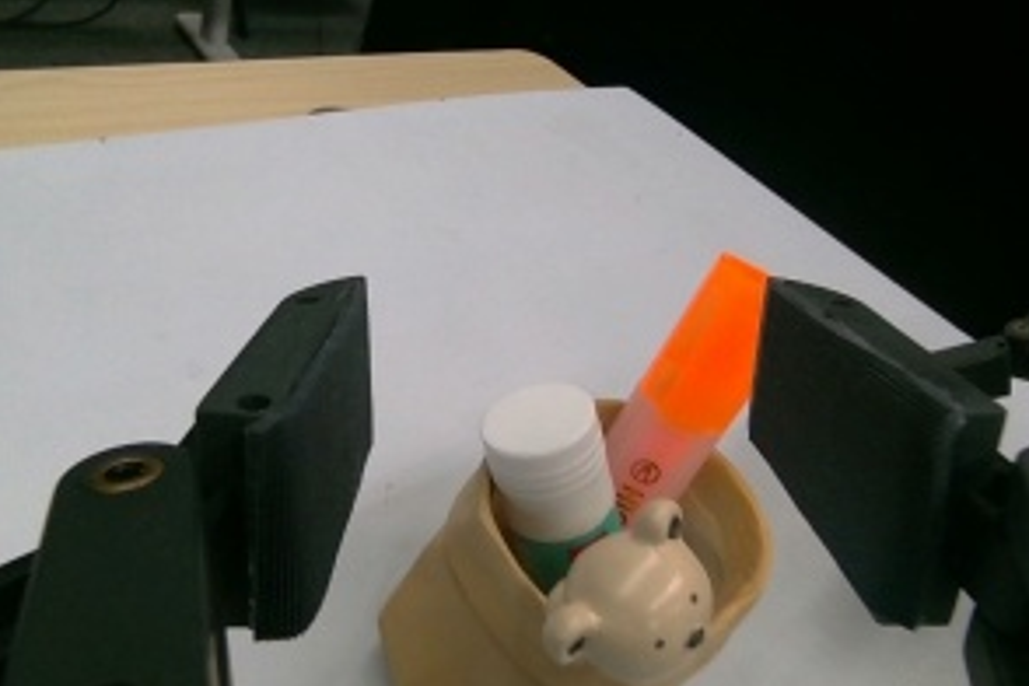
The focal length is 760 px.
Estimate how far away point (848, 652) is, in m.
0.268
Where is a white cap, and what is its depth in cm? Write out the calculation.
Position in the image: (544, 425)
Opposite edges: (532, 386), (563, 540)
Apparent span = sqrt((563 - 532)^2 + (540 - 386)^2) = 157 px
Actual span: about 3.4 cm
Depth = focal length * actual span / apparent span = 760 * 3.4 / 157 = 16.5 cm
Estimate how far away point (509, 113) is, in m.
0.488
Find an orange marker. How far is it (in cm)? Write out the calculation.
Position in the image: (691, 390)
Opposite edges: (651, 368), (731, 419)
Apparent span = sqrt((731 - 651)^2 + (419 - 368)^2) = 95 px
Actual span: about 2.3 cm
Depth = focal length * actual span / apparent span = 760 * 2.3 / 95 = 18.4 cm
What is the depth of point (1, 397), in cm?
23.0
